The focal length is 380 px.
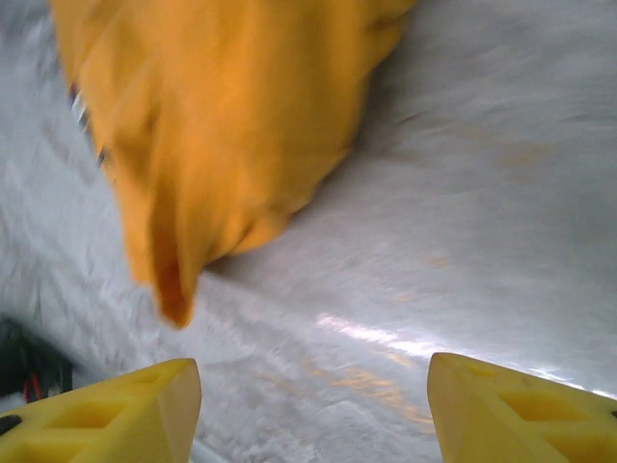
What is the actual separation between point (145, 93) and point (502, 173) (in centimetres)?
14.0

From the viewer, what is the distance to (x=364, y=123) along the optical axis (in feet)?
0.544

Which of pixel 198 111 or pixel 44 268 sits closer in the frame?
pixel 198 111

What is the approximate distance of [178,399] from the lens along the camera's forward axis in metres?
0.082

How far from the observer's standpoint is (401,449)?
0.166 m

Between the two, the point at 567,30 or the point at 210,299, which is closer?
the point at 567,30

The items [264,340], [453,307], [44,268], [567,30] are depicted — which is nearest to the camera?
[567,30]

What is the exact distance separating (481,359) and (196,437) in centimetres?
20.7

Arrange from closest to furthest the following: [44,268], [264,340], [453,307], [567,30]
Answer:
1. [567,30]
2. [453,307]
3. [264,340]
4. [44,268]

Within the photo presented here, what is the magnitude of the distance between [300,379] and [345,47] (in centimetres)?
15.9

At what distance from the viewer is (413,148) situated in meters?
0.154

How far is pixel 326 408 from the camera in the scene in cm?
19.0

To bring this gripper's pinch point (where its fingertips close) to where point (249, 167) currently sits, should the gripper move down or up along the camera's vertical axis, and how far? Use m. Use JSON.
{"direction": "up", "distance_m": 0.057}

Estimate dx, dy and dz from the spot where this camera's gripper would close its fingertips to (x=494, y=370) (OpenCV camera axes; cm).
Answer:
(3.8, -0.6, -1.4)

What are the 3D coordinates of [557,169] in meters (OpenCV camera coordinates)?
(0.083, -0.021, 0.125)

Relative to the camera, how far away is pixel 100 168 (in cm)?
30.9

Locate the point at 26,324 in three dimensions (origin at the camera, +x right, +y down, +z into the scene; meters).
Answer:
(-0.343, 0.112, 0.451)

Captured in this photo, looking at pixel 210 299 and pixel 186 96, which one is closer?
pixel 186 96

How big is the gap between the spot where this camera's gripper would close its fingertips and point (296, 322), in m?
0.105

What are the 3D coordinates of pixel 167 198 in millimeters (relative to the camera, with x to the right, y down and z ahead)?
(-64, -15, 170)

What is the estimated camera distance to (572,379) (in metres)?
0.126

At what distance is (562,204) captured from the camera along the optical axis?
0.125 m

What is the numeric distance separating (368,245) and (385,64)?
0.078m

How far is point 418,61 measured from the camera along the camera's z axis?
0.150m

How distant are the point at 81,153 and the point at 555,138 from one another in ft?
1.165

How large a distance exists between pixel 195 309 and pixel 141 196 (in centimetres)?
10.0

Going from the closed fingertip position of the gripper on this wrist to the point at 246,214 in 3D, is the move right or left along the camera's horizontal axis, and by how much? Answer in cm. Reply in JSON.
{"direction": "left", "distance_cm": 2.7}
